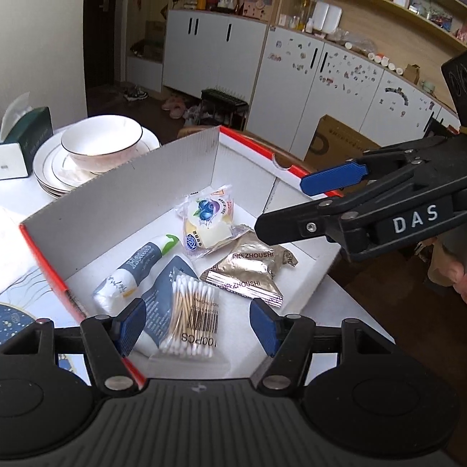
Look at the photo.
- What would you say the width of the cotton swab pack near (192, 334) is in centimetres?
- 4.4 centimetres
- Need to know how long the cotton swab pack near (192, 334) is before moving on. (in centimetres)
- 7.4 centimetres
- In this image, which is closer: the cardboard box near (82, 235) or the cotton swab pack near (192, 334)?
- the cotton swab pack
